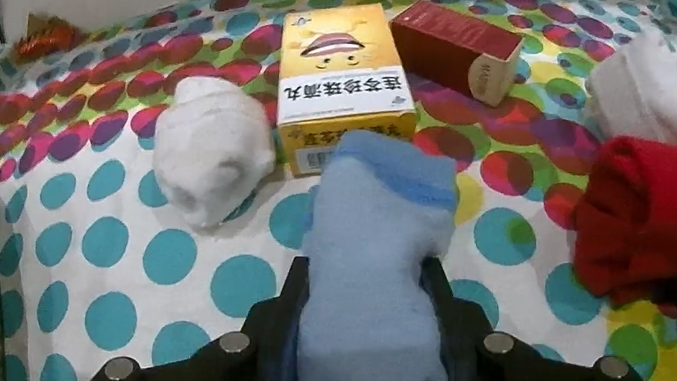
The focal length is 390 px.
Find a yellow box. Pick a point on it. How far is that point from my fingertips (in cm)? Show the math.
Where the fingertips would meet: at (364, 265), depth: about 13.1 cm
Yellow box: at (343, 81), depth: about 15.1 cm
Forward = object depth - fingertip depth = 15.1 - 13.1 = 2.0 cm
Right of the fingertips: about -0.8 cm
Down from the fingertips: about -6.7 cm
Total distance = sqrt(forward^2 + right^2 + down^2) = sqrt(2.0^2 + (-0.8)^2 + (-6.7)^2) = 7.0 cm
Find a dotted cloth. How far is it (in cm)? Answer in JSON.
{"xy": [130, 285], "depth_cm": 12.7}
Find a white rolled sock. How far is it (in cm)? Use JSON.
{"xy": [210, 157], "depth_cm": 12.6}
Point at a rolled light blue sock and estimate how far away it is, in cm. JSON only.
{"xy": [372, 297], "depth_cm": 9.2}
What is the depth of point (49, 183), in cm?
16.0
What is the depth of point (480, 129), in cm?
17.3
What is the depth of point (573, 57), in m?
0.210
